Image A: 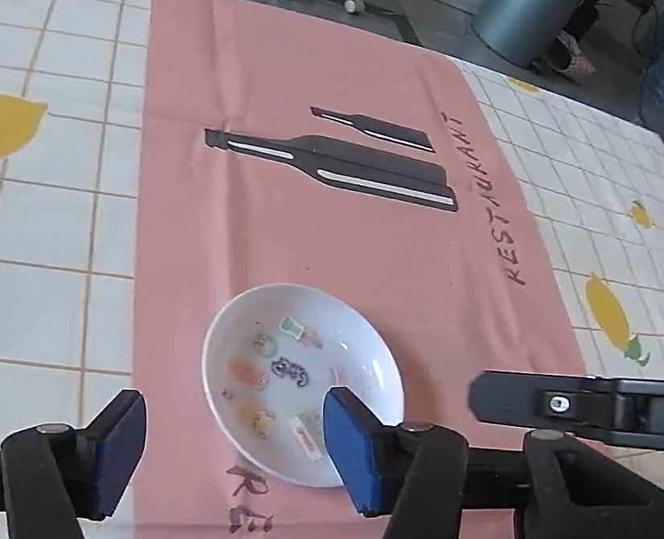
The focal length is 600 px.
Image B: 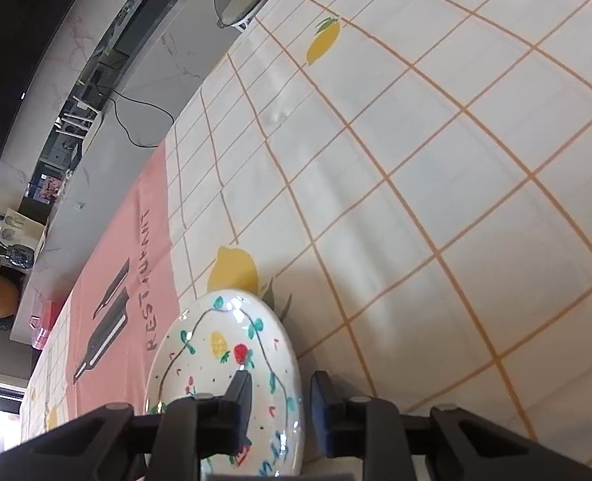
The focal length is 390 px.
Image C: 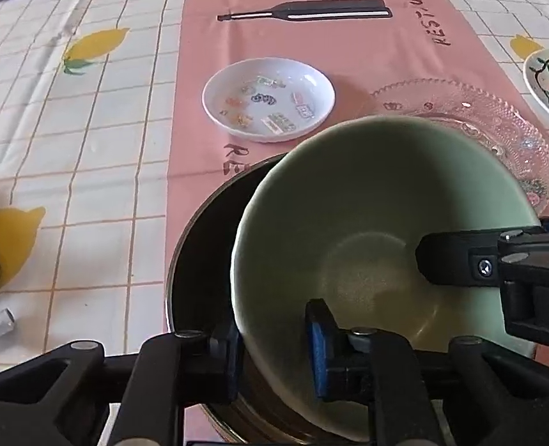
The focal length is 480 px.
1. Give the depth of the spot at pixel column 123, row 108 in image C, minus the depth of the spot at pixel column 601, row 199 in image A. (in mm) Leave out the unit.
-166
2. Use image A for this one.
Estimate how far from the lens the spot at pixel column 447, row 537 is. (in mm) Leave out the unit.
71
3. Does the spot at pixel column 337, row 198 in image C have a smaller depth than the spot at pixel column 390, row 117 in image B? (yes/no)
yes
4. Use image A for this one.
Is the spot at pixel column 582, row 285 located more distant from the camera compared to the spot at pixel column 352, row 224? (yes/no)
yes
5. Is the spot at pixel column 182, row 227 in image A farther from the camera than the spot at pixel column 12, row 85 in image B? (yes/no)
no
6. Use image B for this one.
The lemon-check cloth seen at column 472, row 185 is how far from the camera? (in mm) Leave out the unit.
146
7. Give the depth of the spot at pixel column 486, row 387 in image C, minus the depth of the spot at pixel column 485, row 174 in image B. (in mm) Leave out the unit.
-69
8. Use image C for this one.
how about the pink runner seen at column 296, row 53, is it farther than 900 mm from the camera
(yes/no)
no
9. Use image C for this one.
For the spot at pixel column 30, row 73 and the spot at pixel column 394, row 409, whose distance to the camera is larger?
spot at pixel column 30, row 73
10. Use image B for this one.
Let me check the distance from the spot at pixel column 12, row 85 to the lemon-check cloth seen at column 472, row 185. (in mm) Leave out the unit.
1865
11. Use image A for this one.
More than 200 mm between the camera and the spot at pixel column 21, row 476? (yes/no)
no
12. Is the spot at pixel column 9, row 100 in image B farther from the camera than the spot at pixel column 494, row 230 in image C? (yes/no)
yes
